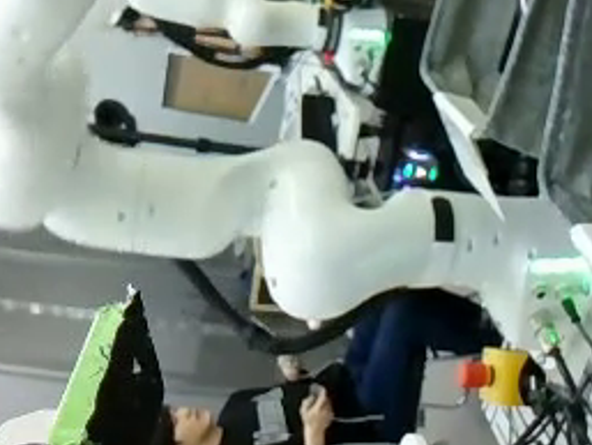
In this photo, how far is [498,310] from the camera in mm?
993

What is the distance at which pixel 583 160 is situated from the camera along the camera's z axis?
0.626 m

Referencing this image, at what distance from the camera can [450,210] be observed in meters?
0.946

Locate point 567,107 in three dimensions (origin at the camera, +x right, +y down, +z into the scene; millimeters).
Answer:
(206, -84, 609)

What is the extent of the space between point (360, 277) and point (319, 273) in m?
0.051

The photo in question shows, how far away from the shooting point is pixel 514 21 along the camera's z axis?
888 mm

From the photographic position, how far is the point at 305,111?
2.170 m

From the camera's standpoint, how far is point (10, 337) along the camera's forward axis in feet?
14.490

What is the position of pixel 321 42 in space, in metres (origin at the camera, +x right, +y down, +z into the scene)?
(0.062, -0.451, 2.080)

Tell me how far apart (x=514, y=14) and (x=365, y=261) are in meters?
0.319

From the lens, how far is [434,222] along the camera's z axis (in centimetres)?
93.6

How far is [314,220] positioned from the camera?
0.893 m

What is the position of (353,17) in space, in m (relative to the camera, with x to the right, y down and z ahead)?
(0.140, -0.499, 2.007)

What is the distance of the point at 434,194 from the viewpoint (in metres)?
0.966
